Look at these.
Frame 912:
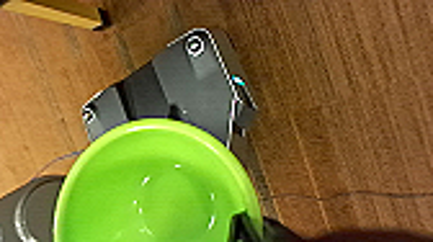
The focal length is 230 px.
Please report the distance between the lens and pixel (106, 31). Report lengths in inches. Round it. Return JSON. {"estimate_in": 45}
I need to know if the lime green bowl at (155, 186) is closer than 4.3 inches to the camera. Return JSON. {"estimate": false}
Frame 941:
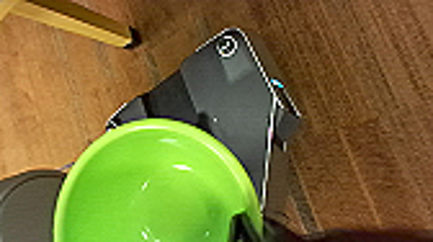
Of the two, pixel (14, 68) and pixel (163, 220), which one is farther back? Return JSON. {"estimate": "pixel (14, 68)"}
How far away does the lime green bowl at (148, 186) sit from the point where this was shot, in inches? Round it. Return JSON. {"estimate_in": 7}
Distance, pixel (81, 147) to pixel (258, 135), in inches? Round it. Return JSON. {"estimate_in": 49}
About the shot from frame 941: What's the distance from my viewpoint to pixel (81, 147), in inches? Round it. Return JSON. {"estimate_in": 55}
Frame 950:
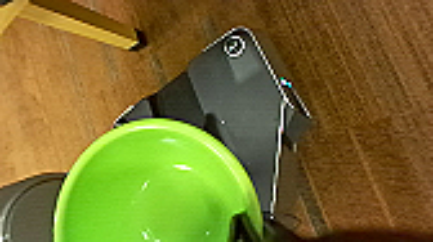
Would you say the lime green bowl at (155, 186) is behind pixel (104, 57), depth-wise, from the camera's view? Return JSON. {"estimate": false}
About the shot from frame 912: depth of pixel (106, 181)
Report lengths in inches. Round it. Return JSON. {"estimate_in": 7}
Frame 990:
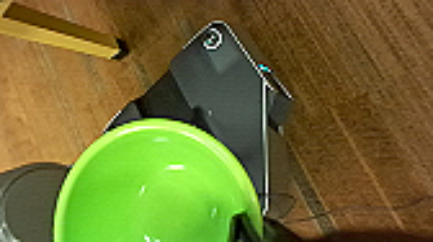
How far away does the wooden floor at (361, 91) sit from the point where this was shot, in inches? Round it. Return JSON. {"estimate_in": 30}
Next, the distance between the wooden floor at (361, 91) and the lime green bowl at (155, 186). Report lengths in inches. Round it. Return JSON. {"estimate_in": 31}
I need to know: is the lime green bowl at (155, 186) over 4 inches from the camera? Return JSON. {"estimate": true}
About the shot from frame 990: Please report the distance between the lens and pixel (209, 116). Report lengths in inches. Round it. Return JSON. {"estimate_in": 26}
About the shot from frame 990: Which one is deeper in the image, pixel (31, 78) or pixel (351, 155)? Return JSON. {"estimate": "pixel (31, 78)"}
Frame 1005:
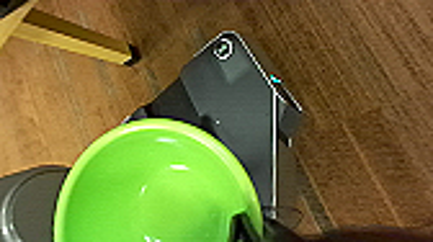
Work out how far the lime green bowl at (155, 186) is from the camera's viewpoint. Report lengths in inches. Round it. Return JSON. {"estimate_in": 7}
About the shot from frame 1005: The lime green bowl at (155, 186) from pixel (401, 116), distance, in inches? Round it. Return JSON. {"estimate_in": 32}
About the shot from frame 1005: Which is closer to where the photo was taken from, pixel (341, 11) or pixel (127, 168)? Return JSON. {"estimate": "pixel (127, 168)"}
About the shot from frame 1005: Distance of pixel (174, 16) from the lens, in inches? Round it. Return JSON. {"estimate_in": 42}
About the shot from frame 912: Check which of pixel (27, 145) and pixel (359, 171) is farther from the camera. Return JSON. {"estimate": "pixel (27, 145)"}
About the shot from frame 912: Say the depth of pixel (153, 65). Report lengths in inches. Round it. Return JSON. {"estimate_in": 33}
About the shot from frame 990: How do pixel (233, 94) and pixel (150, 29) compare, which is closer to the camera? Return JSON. {"estimate": "pixel (233, 94)"}
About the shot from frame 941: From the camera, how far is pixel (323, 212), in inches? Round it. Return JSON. {"estimate_in": 32}
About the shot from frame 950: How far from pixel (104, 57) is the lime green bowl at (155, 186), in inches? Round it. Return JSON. {"estimate_in": 51}
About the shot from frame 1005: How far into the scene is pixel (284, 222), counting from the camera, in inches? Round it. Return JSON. {"estimate_in": 23}
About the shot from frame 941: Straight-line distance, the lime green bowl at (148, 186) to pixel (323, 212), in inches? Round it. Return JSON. {"estimate_in": 32}
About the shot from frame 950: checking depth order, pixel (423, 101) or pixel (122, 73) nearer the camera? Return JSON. {"estimate": "pixel (423, 101)"}
